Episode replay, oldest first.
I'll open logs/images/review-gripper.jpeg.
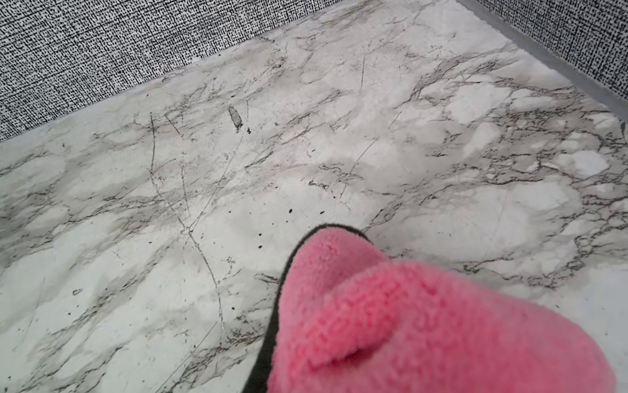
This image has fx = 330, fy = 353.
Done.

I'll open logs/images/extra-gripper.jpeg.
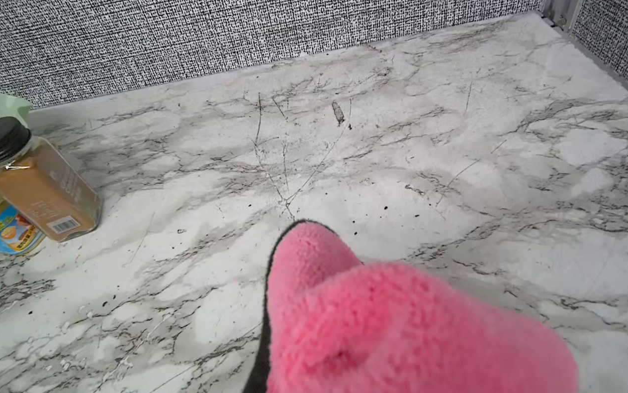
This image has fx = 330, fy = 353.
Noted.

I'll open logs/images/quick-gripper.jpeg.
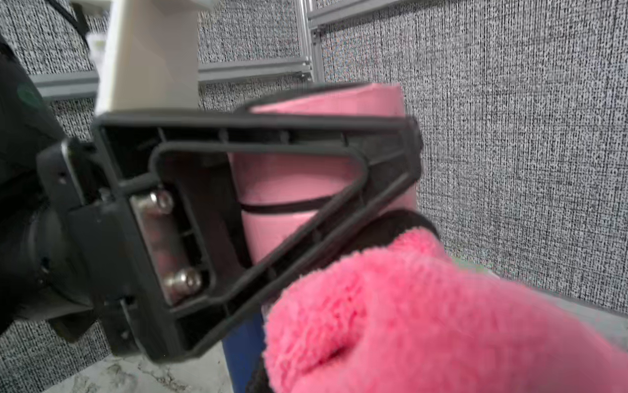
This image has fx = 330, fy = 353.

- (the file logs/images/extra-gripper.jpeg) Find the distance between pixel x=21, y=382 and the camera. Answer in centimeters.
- Approximately 25 cm.
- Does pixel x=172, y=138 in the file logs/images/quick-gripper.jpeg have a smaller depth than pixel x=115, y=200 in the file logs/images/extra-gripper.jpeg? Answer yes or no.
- Yes.
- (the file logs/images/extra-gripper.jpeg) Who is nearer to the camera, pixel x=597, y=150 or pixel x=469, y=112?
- Pixel x=597, y=150.
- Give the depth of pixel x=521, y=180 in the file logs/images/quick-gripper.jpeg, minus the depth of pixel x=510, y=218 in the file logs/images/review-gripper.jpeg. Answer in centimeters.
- 31 cm.
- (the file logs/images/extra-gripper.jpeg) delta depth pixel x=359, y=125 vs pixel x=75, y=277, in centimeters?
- Approximately 6 cm.
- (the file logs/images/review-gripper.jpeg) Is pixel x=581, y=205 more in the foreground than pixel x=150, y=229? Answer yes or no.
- Yes.
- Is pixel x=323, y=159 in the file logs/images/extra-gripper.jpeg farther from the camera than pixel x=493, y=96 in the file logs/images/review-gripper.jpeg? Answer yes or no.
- Yes.
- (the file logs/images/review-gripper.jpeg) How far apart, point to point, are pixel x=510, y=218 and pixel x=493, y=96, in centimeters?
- Approximately 12 cm.
